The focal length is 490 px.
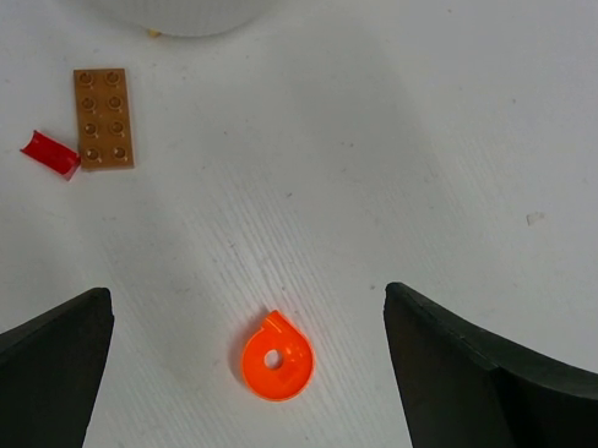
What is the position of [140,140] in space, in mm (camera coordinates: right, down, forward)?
(-103, -54, 308)

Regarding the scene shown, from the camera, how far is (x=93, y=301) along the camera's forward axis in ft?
0.42

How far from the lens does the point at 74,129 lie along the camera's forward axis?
0.30 metres

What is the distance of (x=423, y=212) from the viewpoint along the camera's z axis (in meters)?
0.36

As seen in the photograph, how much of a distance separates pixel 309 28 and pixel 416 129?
10.6 centimetres

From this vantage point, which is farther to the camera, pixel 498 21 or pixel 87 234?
pixel 498 21

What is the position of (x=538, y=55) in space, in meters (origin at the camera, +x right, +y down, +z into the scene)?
(0.193, -0.136, 0.405)

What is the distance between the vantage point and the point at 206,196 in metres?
0.32

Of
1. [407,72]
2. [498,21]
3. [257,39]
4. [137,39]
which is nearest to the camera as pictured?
[137,39]

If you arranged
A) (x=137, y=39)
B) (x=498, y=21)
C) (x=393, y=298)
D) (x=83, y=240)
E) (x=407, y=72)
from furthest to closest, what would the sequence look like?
(x=498, y=21) → (x=407, y=72) → (x=137, y=39) → (x=83, y=240) → (x=393, y=298)

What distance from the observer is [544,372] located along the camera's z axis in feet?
0.27

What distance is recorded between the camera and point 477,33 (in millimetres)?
390

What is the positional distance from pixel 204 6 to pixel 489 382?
0.25 metres

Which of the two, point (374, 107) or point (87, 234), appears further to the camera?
point (374, 107)

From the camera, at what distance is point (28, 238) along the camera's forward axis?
0.931 ft

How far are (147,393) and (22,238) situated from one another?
0.12 m

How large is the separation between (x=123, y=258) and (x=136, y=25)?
0.508 feet

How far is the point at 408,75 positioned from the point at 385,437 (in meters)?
0.26

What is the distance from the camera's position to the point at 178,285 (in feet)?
1.00

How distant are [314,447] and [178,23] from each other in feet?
0.93

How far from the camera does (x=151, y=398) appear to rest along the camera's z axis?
0.967 feet

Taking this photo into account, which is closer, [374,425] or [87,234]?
[87,234]

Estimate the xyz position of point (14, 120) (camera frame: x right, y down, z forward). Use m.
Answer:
(-0.176, -0.064, 0.288)
